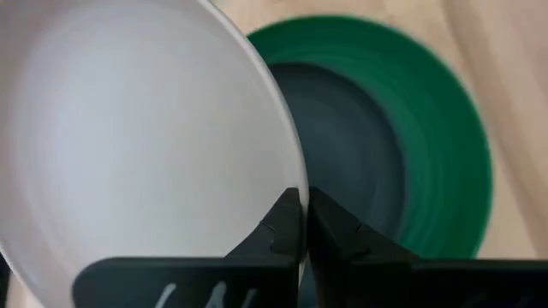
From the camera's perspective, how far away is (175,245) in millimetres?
141

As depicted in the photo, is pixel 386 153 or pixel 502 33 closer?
pixel 386 153

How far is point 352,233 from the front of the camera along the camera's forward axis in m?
0.068

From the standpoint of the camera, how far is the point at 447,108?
0.192 m

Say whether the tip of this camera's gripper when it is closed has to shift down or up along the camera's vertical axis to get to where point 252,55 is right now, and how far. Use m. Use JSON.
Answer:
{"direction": "up", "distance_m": 0.053}

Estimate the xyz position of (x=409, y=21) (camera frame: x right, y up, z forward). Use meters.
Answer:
(0.130, 0.132, 0.268)

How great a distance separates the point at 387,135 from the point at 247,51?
139 mm

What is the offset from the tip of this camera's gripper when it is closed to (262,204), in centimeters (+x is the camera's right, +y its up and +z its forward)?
(-1.6, -0.1, 0.7)

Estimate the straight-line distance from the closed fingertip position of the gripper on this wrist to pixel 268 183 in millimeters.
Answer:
16

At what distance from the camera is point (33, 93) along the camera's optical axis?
143 millimetres

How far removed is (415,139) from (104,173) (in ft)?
0.682

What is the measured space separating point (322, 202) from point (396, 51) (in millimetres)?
168

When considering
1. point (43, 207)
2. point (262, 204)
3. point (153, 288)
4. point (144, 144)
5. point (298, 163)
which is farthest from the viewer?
point (43, 207)

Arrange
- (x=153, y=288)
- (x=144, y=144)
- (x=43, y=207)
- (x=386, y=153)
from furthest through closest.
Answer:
1. (x=386, y=153)
2. (x=43, y=207)
3. (x=144, y=144)
4. (x=153, y=288)

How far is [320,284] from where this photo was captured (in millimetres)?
81

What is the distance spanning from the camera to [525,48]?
9.20 inches

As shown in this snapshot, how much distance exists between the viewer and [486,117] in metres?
0.229

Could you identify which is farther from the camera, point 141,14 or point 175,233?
point 175,233

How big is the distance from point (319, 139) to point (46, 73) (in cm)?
17.6

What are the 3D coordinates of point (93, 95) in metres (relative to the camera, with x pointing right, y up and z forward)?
(-0.091, 0.031, 0.137)

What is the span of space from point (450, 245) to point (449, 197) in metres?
0.032

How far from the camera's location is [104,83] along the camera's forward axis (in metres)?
0.132

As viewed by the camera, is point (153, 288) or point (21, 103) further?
point (21, 103)

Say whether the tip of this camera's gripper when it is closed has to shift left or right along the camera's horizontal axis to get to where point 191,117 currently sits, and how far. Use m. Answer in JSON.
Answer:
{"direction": "left", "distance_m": 0.048}

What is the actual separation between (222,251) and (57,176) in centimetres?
10.9

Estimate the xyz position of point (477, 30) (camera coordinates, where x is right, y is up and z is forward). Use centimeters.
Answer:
(18.2, 11.5, 24.8)

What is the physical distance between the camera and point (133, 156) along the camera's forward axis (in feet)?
0.463
